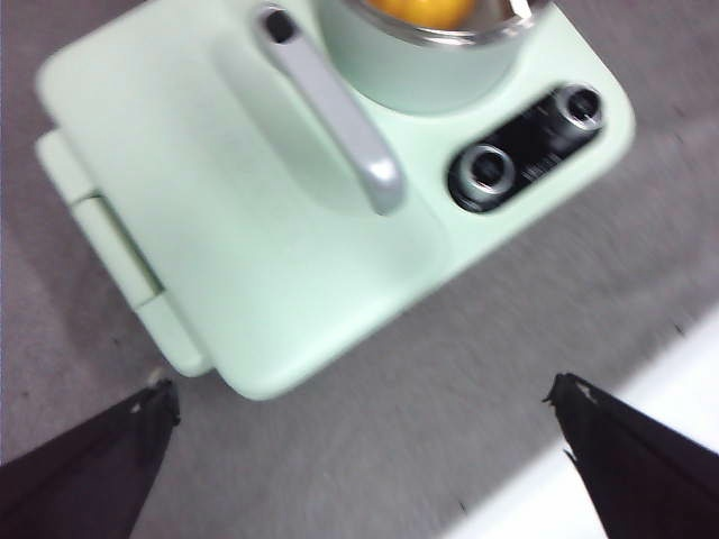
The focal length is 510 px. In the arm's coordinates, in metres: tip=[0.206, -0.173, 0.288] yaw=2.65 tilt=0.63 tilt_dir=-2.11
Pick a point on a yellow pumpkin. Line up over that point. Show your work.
Yellow pumpkin: at (435, 19)
Going straight down, the gripper lands at: (358, 406)
Error right in the image ≈ 0.042 m
Error up in the image ≈ 0.215 m
Image right, in the arm's axes = (cos(yaw), sin(yaw)) = (cos(2.65), sin(2.65)) = (-0.882, 0.472)
Image up, in the arm's axes = (-sin(yaw), cos(yaw)) = (-0.472, -0.882)
Move = error right × image right + error up × image up = 0.042 × (-0.882, 0.472) + 0.215 × (-0.472, -0.882) = (-0.139, -0.170) m
Goal = tip + move = (0.206, -0.173) + (-0.139, -0.170) = (0.067, -0.343) m
Distance to move = √((-0.139)² + (-0.170)²) = 0.220 m
Already lined up (within 0.02 m)? 0.220 ≥ 0.02, so no
